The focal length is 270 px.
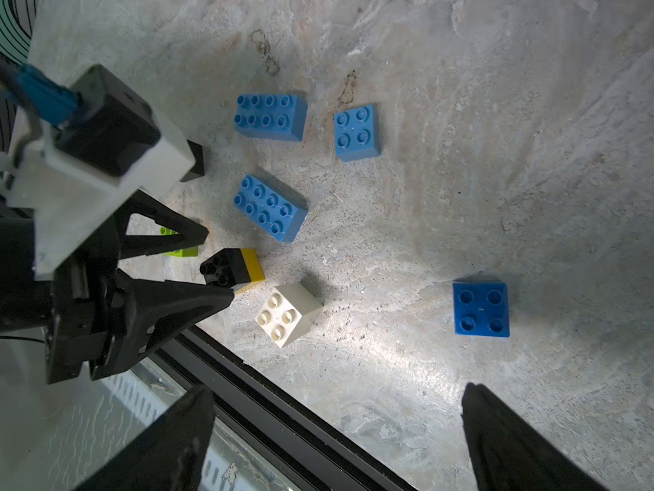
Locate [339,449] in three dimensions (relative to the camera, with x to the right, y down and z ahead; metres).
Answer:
(0.010, 0.160, 0.234)

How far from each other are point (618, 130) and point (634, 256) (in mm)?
71

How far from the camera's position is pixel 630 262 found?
0.531ft

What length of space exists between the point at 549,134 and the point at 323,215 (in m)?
0.165

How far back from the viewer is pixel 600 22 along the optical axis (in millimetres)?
164

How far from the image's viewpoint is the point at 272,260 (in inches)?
10.09

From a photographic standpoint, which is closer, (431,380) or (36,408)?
(431,380)

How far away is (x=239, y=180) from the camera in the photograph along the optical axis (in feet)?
0.880

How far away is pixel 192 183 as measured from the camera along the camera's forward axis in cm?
29.2

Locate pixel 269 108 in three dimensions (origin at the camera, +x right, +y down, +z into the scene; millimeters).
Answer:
(-48, -108, 233)

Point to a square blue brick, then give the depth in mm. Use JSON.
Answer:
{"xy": [481, 308], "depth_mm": 174}

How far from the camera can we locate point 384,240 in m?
0.217

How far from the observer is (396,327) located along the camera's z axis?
0.215 metres

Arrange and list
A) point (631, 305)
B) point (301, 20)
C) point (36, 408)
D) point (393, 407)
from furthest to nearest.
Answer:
point (36, 408), point (301, 20), point (393, 407), point (631, 305)

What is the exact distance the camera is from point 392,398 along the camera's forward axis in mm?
218

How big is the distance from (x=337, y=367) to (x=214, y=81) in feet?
0.925

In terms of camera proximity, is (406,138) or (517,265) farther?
(406,138)

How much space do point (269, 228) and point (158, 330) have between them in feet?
0.344
